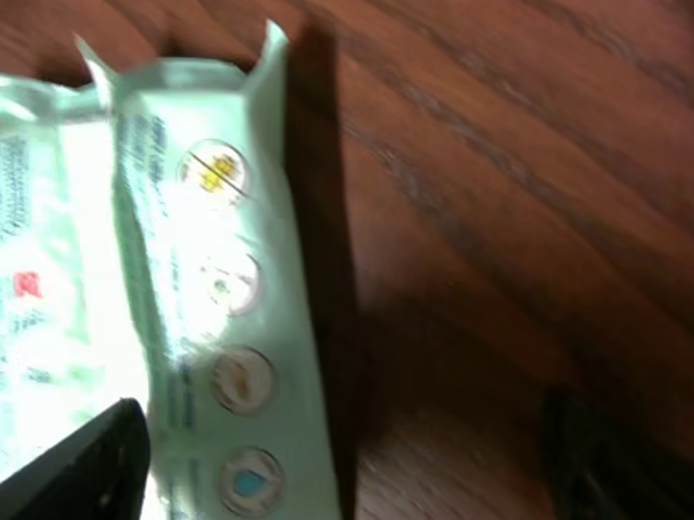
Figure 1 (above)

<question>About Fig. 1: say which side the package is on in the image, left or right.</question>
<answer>left</answer>
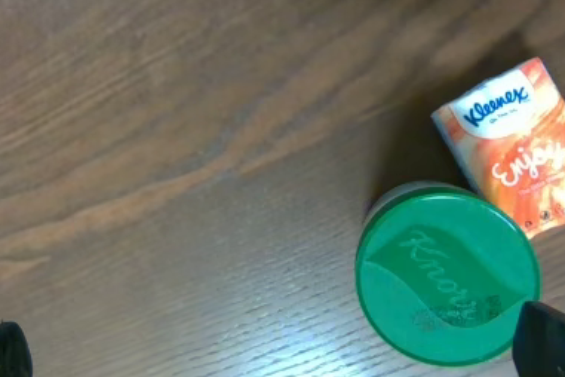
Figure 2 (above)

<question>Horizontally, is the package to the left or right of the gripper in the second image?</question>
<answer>right</answer>
